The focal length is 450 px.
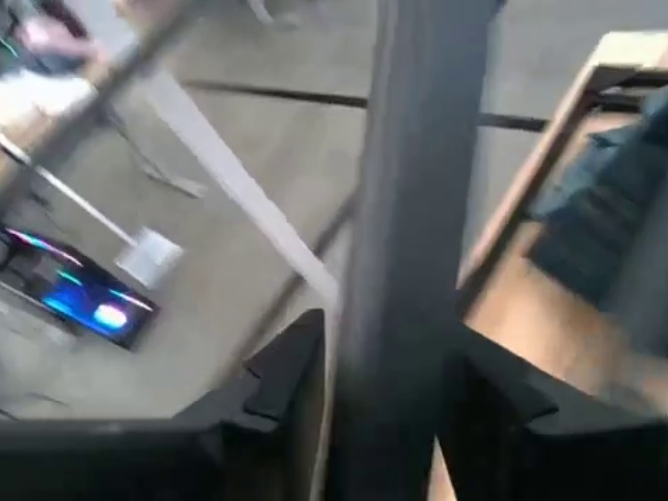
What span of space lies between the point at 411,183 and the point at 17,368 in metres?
2.820

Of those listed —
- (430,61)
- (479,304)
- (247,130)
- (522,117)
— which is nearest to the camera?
(430,61)

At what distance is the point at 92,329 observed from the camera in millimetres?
1965

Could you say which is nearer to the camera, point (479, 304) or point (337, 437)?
point (337, 437)

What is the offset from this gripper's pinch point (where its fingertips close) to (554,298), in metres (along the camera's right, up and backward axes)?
(0.257, -0.038, -0.433)

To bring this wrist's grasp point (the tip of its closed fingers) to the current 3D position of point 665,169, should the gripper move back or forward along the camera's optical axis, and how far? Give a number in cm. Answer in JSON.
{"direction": "forward", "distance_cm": 34.3}

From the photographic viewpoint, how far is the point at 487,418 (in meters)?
0.069

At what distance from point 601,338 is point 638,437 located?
21.06 inches

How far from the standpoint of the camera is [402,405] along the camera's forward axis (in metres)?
0.071

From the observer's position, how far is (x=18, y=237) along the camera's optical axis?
74.20 inches

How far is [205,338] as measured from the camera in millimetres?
1862

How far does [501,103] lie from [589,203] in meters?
1.615

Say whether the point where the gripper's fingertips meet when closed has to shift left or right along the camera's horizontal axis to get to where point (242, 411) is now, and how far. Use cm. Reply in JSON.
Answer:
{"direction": "left", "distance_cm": 2.2}

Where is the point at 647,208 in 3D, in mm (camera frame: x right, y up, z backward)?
(323, 44, -458)

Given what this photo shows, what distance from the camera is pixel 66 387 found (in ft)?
6.725

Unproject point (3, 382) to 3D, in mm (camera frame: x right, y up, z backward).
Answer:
(-1684, -671, -2267)

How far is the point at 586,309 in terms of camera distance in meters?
0.519

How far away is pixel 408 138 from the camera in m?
0.069

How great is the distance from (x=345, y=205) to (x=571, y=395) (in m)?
1.930

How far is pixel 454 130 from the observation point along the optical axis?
0.069 metres

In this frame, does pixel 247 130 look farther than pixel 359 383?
Yes

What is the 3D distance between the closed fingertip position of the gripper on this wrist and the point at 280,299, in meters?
1.729

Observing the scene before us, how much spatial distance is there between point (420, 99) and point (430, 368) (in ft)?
0.136

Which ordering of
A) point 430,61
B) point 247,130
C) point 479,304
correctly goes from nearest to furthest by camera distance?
point 430,61 < point 479,304 < point 247,130

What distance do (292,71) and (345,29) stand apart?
441mm

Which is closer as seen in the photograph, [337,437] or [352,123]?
[337,437]

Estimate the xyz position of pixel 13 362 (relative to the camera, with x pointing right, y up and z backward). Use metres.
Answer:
(-1.673, -0.585, -2.323)
